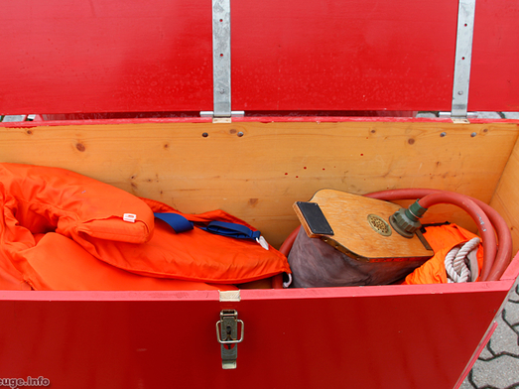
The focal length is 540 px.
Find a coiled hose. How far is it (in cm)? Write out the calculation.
Pixel: (468, 204)
Opposite edges: (298, 226), (508, 230)
Size in the image = sqrt((508 - 298)^2 + (230 - 226)^2) = 210 px
Real size: about 41.9 cm
Distance from the camera = focal length * real size / size in the image = 540 * 41.9 / 210 = 107.7 cm
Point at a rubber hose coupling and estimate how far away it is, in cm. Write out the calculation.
Pixel: (408, 219)
Opposite edges: (396, 231), (421, 205)
Size in the image = sqrt((421 - 396)^2 + (231 - 205)^2) = 36 px
Real size: about 8.0 cm
Distance from the camera = focal length * real size / size in the image = 540 * 8.0 / 36 = 120.0 cm
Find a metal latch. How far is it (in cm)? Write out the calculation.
Pixel: (228, 337)
Opposite edges: (228, 310), (228, 369)
Size in the image = 369 - 310 = 59 px
Real size: about 9.3 cm
Distance from the camera = focal length * real size / size in the image = 540 * 9.3 / 59 = 85.1 cm
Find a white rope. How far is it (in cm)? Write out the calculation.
Pixel: (459, 262)
Opposite edges: (452, 282), (471, 238)
Size in the image = sqrt((471 - 452)^2 + (282 - 238)^2) = 48 px
Real size: about 9.8 cm
Distance from the camera = focal length * real size / size in the image = 540 * 9.8 / 48 = 110.2 cm
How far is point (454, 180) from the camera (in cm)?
132.7
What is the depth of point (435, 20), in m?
1.25
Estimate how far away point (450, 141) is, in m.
1.27
